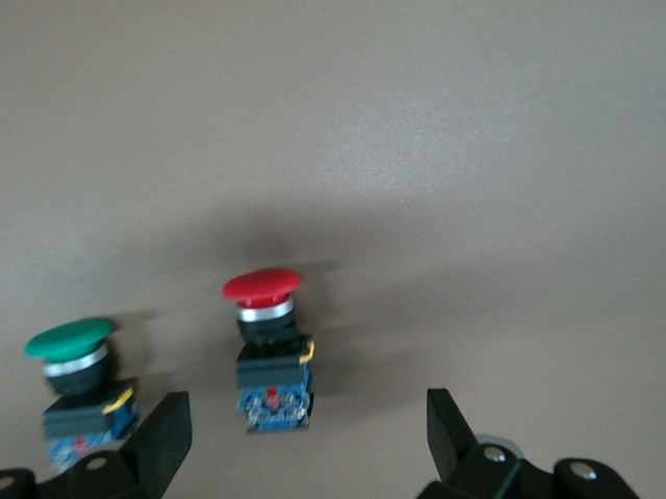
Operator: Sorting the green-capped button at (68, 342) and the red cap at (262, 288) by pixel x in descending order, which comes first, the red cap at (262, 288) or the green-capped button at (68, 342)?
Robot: The red cap
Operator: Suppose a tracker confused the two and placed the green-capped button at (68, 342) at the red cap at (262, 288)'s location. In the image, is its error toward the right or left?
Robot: Right
